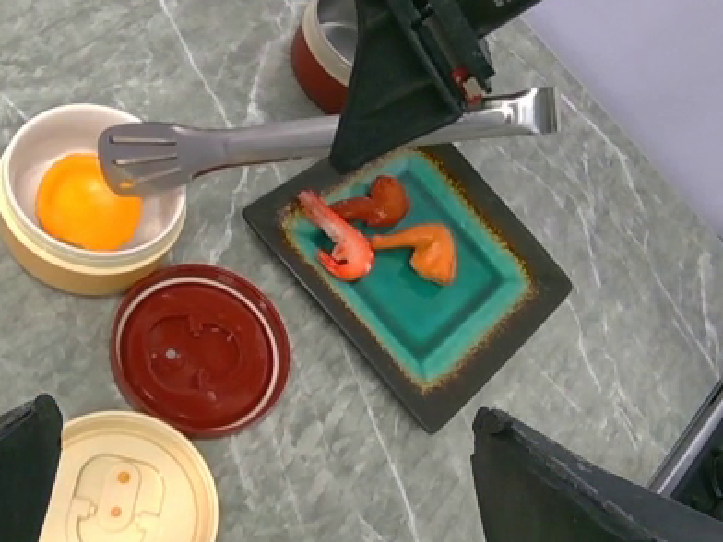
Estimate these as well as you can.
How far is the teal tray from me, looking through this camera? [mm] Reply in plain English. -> From the viewpoint of this photo, the teal tray is 543mm away.
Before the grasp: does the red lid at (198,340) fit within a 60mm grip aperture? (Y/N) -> N
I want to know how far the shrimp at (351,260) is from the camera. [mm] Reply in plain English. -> The depth of the shrimp at (351,260) is 532mm.
